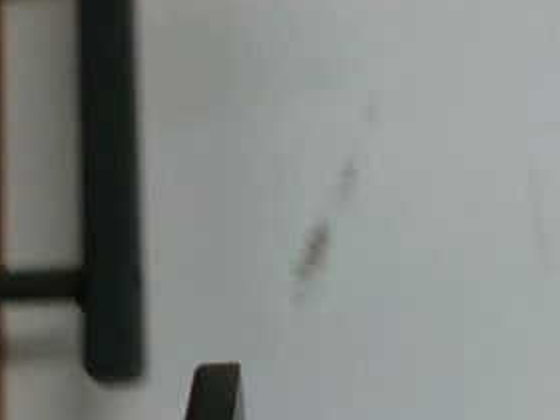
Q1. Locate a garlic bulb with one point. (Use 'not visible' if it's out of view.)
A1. not visible

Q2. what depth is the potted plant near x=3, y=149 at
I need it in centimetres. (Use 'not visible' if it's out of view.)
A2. not visible

